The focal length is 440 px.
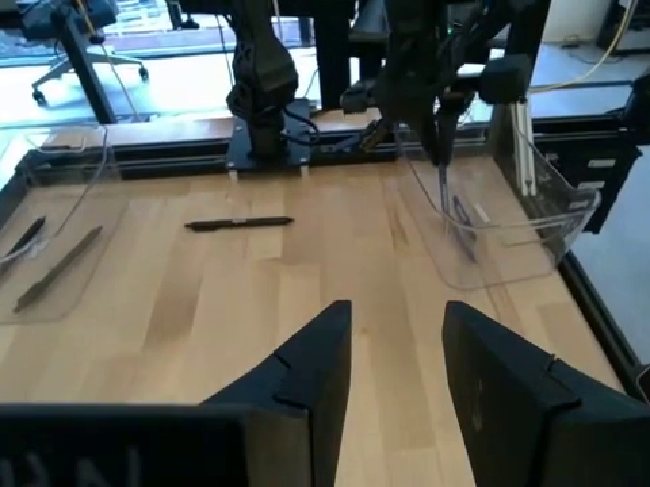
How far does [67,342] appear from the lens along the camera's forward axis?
48.5 centimetres

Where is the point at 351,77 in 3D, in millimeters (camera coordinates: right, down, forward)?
(61, -373, 988)

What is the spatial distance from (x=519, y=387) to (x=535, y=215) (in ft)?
1.872

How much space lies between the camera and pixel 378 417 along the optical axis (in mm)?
397

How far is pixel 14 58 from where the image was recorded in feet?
11.057

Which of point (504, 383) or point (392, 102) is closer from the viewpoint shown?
point (504, 383)

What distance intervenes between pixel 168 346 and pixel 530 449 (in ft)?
1.499

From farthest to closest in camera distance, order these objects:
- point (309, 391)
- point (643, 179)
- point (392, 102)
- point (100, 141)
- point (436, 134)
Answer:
point (643, 179) → point (100, 141) → point (436, 134) → point (392, 102) → point (309, 391)

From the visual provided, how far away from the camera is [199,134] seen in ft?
2.500

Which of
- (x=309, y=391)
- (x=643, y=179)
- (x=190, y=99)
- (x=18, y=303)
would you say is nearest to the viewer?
(x=309, y=391)

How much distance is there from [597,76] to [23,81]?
380.3cm

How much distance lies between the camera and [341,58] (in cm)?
94.6

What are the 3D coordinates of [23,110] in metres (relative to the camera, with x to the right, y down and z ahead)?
(-1.817, -0.808, 2.796)

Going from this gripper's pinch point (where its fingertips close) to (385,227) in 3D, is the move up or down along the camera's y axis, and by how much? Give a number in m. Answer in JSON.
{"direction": "up", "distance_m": 0.041}

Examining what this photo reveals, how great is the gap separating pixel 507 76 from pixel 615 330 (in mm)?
289

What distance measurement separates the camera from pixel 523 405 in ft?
0.212

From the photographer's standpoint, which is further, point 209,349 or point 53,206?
point 53,206

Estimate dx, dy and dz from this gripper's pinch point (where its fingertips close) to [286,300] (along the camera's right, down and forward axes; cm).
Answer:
(-6.2, 4.5, 39.5)

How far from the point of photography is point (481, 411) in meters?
0.083

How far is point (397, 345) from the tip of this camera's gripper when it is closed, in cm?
35.7

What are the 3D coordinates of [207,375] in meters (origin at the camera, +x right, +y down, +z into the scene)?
(-0.115, 0.131, 0.443)

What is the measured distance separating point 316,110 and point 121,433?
2.696 feet

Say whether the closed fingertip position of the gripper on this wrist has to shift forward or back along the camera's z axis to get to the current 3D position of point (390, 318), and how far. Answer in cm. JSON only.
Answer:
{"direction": "forward", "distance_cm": 36.6}

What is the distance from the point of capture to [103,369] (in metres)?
0.457

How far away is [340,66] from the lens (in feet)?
3.134

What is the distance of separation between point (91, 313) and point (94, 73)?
1.954m

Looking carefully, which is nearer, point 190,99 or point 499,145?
point 499,145
